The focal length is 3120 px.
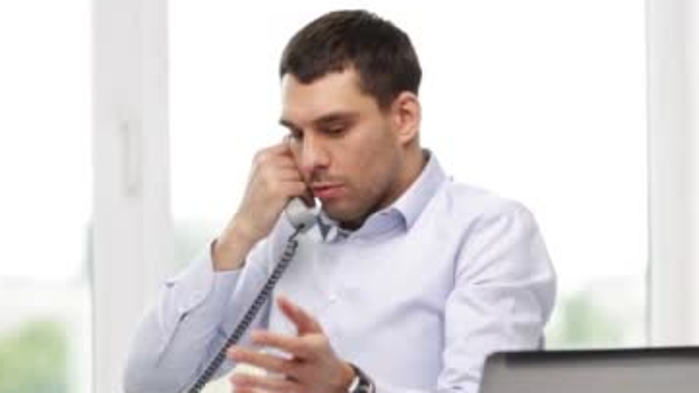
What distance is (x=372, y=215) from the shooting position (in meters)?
4.78

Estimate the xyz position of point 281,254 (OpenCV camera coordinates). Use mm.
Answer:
(-106, 91, 4890)

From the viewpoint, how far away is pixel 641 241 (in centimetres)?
652

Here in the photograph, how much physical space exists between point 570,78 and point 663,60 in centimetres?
20

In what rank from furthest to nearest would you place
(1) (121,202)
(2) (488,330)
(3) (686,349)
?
(1) (121,202) → (2) (488,330) → (3) (686,349)

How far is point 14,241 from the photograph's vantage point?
20.0 ft

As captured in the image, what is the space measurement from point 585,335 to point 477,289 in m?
1.92

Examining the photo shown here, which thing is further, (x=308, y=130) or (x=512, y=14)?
(x=512, y=14)

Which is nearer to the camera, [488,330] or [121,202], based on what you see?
[488,330]

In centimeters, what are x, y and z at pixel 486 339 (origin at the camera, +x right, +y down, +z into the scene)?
(20, 20, 446)

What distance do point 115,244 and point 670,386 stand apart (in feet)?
9.54

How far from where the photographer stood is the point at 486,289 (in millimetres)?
4549

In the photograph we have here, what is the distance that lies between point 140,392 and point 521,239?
0.73m

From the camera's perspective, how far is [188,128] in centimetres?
620

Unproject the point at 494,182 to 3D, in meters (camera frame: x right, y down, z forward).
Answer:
(0.30, -0.03, 6.37)

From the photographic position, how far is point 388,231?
189 inches

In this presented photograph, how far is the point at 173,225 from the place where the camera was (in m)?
6.15

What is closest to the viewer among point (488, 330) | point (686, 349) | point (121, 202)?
point (686, 349)

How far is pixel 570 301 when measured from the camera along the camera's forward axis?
254 inches

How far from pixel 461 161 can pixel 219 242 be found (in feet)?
5.27

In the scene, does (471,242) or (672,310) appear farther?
(672,310)

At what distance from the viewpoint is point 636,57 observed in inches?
257

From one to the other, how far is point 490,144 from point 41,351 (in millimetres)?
1010
